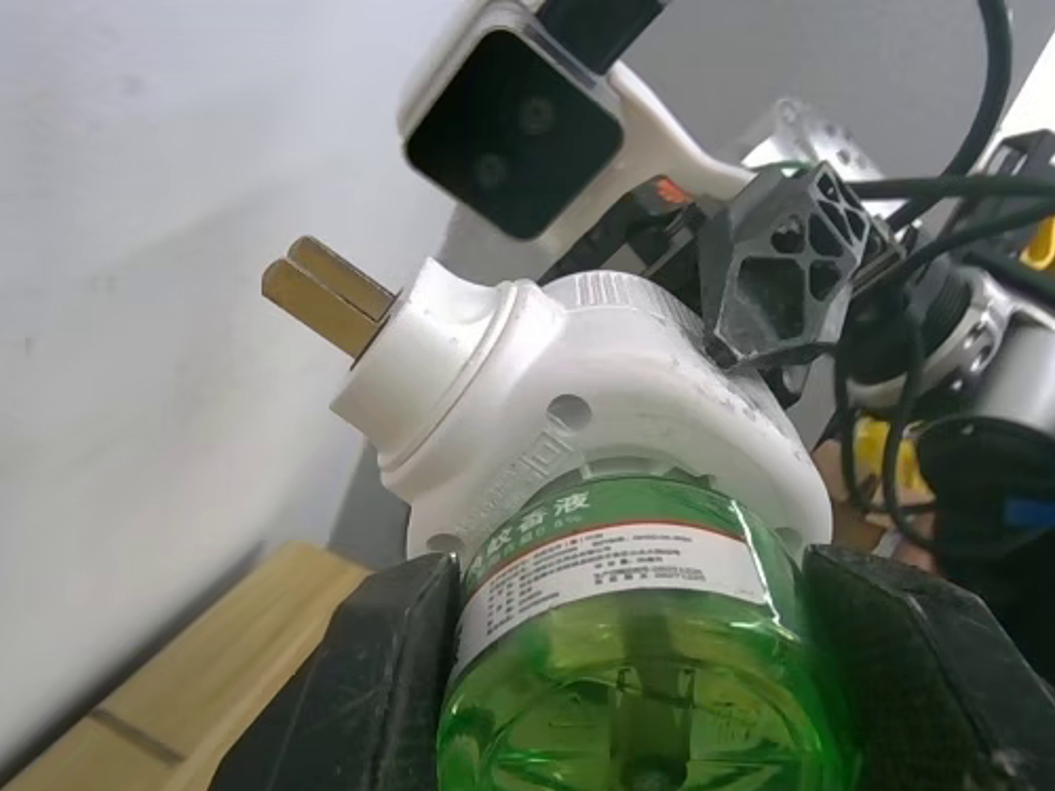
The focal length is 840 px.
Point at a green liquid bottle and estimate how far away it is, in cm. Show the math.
Location: (629, 695)
Opposite edges: (446, 692), (829, 681)
Apparent size = √((829 − 446)² + (692 − 681)²) = 383 px
Physical size ≈ 3.6 cm
Distance = focal length × physical size ÷ apparent size = 840 × 3.6 ÷ 383 = 7.9 cm
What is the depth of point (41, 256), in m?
0.295
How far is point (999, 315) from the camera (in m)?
0.302
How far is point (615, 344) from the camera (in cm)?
10.8
